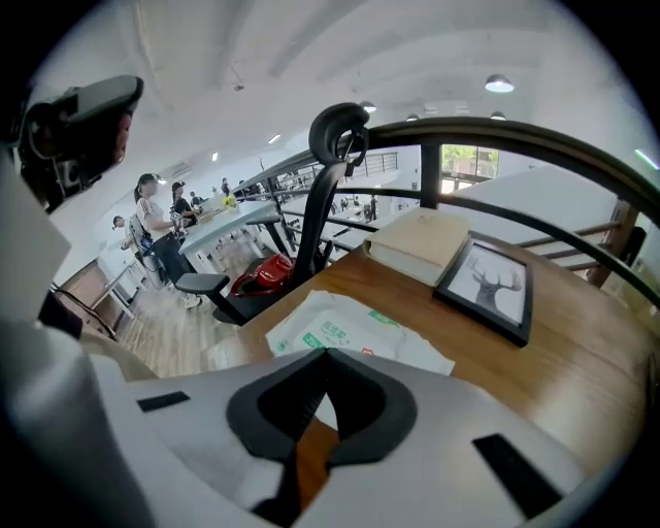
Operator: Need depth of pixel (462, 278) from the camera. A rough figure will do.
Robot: 21cm
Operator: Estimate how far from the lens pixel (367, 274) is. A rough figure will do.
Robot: 28cm
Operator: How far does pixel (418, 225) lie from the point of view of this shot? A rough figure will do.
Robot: 30cm
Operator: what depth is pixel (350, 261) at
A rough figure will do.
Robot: 32cm
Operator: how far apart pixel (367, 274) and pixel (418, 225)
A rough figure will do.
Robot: 16cm
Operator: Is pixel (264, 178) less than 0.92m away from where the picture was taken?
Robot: nope
